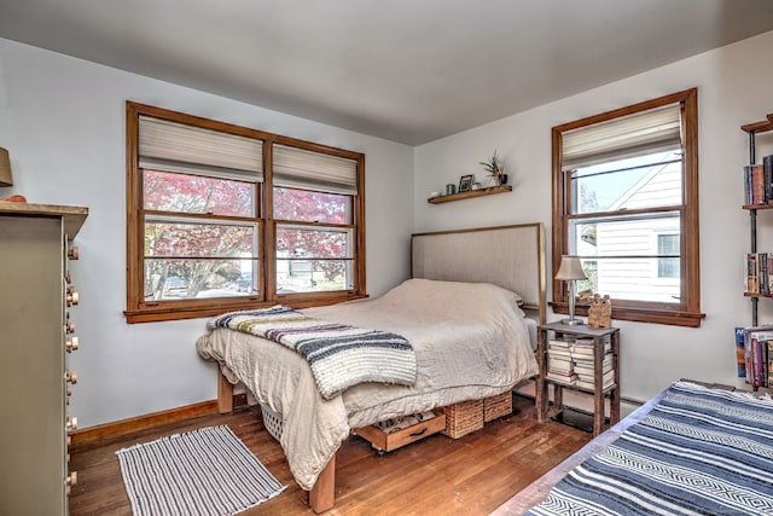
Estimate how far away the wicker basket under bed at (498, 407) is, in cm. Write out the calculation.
Edge pixels: (511, 391), (484, 424)
Physical size: about 30.1 cm
Size in the image = sqrt((511 - 484)^2 + (424 - 391)^2) = 43 px
Focal length: about 400 px
Depth = focal length * physical size / size in the image = 400 * 30.1 / 43 = 280.0 cm
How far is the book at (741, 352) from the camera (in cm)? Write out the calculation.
Edge pixels: (740, 326), (740, 377)
Physical size: about 27.6 cm
Size in the image = 377 - 326 = 51 px
Depth = focal length * physical size / size in the image = 400 * 27.6 / 51 = 216.5 cm
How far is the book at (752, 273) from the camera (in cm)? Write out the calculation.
Edge pixels: (752, 252), (751, 294)
Physical size: about 21.9 cm
Size in the image = sqrt((752 - 751)^2 + (294 - 252)^2) = 42 px
Depth = focal length * physical size / size in the image = 400 * 21.9 / 42 = 208.6 cm
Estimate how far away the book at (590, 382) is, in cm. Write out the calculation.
Edge pixels: (576, 383), (614, 380)
Physical size: about 25.3 cm
Size in the image = sqrt((614 - 576)^2 + (383 - 380)^2) = 38 px
Depth = focal length * physical size / size in the image = 400 * 25.3 / 38 = 266.3 cm
